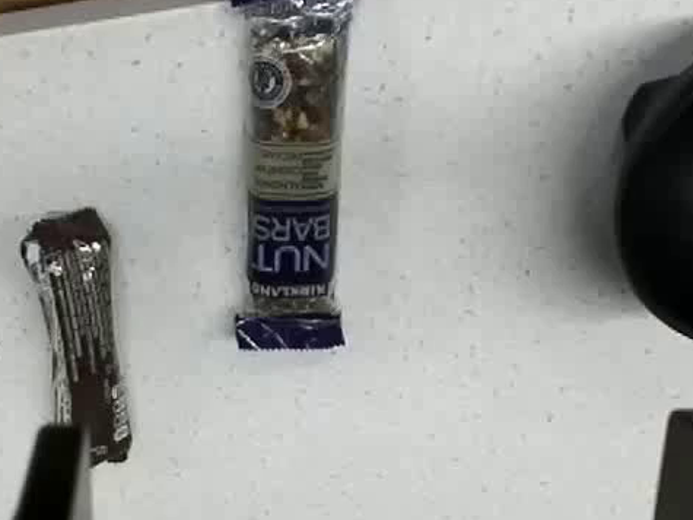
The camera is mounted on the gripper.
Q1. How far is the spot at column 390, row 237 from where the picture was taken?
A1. Estimated at 0.451 m.

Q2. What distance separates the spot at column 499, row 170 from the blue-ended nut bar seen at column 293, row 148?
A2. I get 0.086 m.

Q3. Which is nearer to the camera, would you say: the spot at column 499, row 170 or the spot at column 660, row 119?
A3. Looks like the spot at column 660, row 119.

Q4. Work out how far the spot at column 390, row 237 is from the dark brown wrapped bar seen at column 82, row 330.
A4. Close to 0.133 m.

